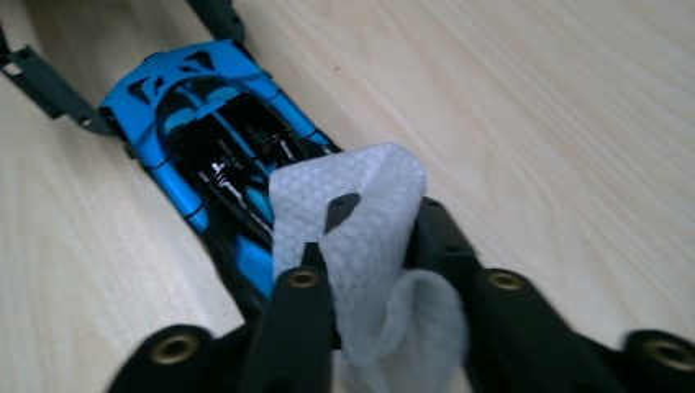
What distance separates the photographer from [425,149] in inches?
6.66

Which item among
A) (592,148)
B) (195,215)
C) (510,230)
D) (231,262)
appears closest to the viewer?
(231,262)

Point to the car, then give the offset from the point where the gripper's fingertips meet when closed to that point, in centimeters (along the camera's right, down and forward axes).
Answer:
(204, 123), offset (-6.5, -3.5, 2.7)

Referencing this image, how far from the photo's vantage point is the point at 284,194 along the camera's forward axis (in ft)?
0.314

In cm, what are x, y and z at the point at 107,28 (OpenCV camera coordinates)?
(-13.1, -9.2, 19.3)

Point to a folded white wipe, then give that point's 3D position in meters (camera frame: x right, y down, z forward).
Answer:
(369, 246), at (0.005, 0.011, 0.075)

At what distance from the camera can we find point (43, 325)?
5.11 inches

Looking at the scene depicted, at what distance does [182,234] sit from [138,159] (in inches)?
1.34

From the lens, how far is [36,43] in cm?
18.7

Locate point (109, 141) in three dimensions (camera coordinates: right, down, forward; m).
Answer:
(-0.110, -0.025, 0.164)

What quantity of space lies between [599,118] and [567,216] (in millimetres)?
63

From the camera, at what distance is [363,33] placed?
0.201 metres

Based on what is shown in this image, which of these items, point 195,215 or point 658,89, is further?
point 658,89

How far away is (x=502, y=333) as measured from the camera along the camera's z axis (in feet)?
0.181

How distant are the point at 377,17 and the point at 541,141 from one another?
0.115 meters

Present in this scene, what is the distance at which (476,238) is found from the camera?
0.497 ft

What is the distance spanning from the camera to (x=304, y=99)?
17.9 cm

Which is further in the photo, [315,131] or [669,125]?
[669,125]

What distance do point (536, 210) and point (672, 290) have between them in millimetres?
60
